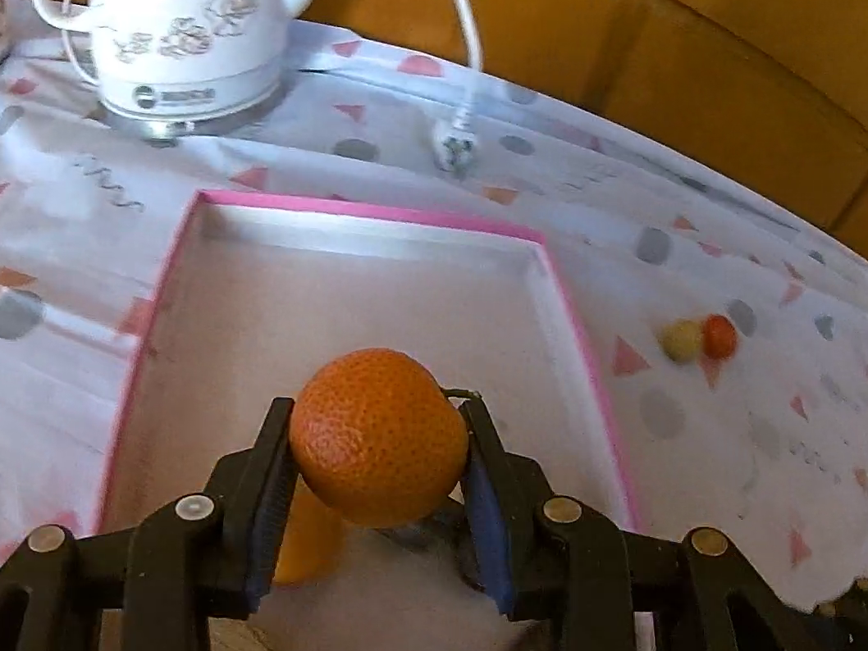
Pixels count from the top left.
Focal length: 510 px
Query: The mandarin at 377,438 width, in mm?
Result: 34 mm
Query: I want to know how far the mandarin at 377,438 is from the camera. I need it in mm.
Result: 90 mm
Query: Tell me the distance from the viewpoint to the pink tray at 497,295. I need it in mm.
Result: 262 mm
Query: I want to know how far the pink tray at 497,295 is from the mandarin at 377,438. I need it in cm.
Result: 18.4 cm
